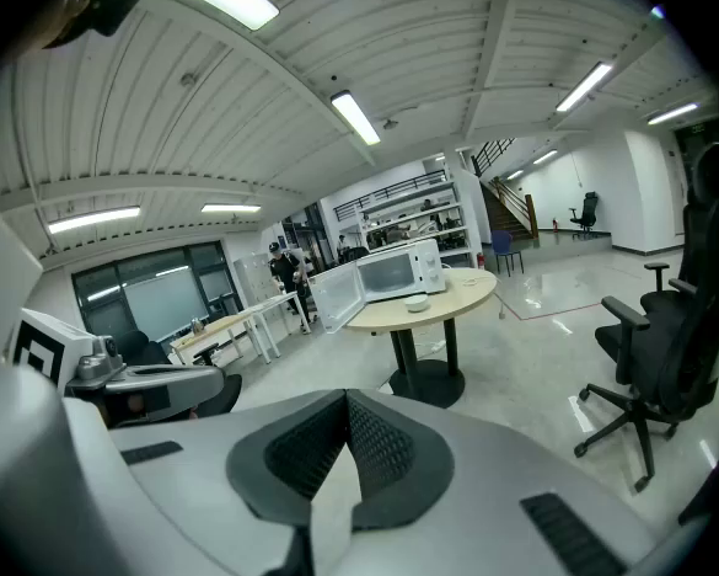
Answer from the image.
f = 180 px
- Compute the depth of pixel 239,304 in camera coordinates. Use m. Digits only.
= 4.52
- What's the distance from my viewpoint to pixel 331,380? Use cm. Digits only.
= 163
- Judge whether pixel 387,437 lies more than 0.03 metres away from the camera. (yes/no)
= yes
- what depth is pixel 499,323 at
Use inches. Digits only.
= 67
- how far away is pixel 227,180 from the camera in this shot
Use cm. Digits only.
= 245
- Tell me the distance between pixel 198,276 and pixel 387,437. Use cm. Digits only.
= 527
